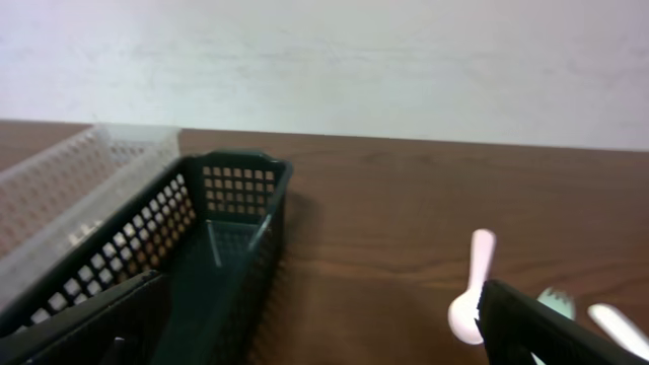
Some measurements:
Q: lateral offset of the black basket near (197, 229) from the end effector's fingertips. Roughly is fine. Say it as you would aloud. Left one hundred forty-three millimetres.
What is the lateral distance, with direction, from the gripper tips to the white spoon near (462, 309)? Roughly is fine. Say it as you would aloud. Right one hundred twenty-three millimetres.
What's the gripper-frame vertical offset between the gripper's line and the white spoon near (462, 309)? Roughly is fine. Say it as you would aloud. Down one hundred fifty millimetres.
